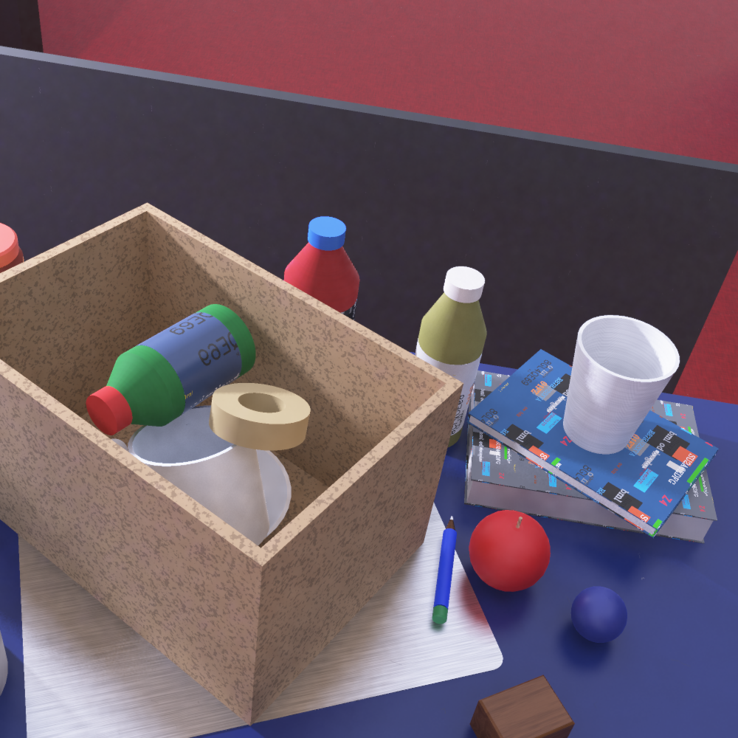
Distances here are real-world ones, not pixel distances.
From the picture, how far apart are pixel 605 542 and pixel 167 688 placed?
36.0 centimetres

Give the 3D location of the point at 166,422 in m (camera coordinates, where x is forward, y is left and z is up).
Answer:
(0.642, 0.138, -0.036)

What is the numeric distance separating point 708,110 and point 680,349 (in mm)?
2066

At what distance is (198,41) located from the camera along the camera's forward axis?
2.921 m

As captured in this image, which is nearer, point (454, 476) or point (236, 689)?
point (236, 689)

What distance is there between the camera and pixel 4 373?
0.584m

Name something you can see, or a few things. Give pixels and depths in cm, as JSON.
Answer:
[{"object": "bottle", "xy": [173, 370], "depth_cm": 63.0}, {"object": "book", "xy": [604, 479], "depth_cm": 75.9}]

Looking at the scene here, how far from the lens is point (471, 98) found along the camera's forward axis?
2.850 m

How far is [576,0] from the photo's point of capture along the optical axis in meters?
3.612

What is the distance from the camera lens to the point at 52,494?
0.626 m

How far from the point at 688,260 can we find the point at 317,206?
447 mm

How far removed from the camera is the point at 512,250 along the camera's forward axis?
3.744ft

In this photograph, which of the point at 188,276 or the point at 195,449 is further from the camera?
the point at 188,276

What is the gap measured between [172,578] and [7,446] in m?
0.154

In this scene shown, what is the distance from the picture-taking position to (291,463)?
0.782m

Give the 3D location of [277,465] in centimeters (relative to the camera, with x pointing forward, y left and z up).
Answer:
(73.9, 7.1, -7.5)

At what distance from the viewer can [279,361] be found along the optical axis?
72.7 cm

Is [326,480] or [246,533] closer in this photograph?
[246,533]
